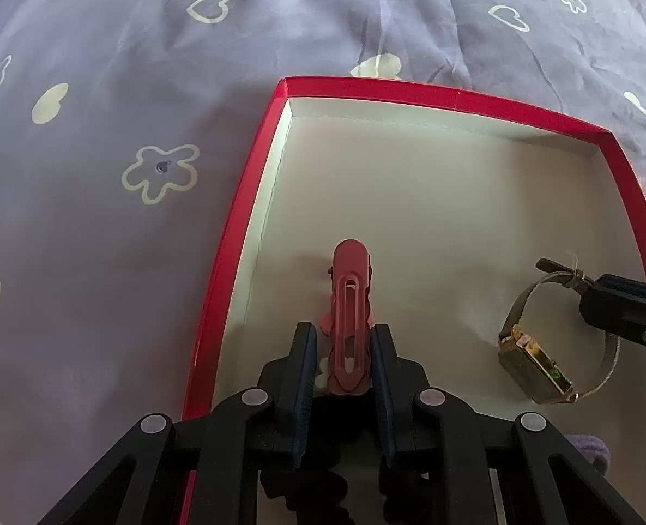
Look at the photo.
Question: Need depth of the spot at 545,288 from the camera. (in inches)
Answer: roughly 5.1 inches

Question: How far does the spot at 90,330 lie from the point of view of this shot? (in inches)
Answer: roughly 4.7 inches

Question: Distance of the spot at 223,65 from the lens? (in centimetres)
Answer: roughly 18.0 centimetres

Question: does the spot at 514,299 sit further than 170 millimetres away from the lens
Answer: no

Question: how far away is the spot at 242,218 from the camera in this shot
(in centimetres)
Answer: roughly 13.1 centimetres

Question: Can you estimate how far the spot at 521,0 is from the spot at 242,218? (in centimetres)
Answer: roughly 31.9 centimetres

